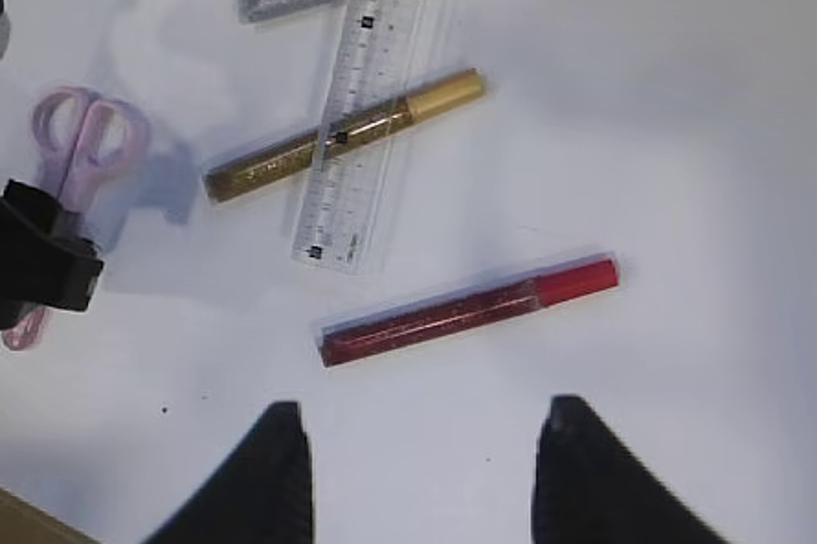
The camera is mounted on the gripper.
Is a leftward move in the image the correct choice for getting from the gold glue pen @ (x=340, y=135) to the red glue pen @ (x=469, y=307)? no
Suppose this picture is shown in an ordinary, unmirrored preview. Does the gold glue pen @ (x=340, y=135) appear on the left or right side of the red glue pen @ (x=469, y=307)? left
